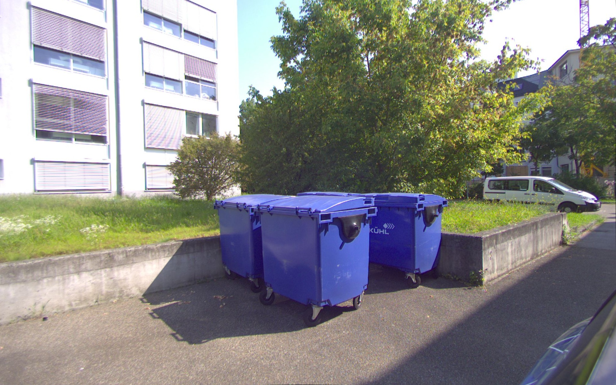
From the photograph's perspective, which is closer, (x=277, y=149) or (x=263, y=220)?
(x=263, y=220)

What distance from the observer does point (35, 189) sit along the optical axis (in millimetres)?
13182

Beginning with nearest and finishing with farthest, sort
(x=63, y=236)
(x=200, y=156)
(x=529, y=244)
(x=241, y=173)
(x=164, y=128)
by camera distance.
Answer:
(x=63, y=236) → (x=529, y=244) → (x=241, y=173) → (x=200, y=156) → (x=164, y=128)

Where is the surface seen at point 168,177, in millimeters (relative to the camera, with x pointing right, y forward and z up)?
(-7314, 17161, 564)

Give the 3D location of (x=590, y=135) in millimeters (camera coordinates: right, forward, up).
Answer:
(23219, 25807, 4168)

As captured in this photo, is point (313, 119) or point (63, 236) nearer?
point (63, 236)

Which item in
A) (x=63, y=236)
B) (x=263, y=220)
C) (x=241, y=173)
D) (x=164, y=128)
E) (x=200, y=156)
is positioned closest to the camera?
(x=263, y=220)

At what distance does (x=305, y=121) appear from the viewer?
29.4 feet

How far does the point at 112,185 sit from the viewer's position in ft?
50.0

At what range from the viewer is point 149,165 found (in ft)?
54.0

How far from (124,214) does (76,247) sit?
338cm

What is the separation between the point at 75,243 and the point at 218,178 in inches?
363

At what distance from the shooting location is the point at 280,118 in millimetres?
9083

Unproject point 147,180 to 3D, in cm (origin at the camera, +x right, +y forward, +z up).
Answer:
(-806, 1639, 41)

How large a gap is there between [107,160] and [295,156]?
1042cm

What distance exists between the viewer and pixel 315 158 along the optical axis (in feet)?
31.9

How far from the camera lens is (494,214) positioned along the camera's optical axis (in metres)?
6.59

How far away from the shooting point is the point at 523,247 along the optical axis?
5.86 metres

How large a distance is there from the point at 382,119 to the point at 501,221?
4453mm

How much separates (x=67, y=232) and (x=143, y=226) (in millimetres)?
1245

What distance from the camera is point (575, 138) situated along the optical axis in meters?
28.2

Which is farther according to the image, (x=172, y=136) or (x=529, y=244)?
(x=172, y=136)

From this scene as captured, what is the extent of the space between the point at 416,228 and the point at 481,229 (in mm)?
1507
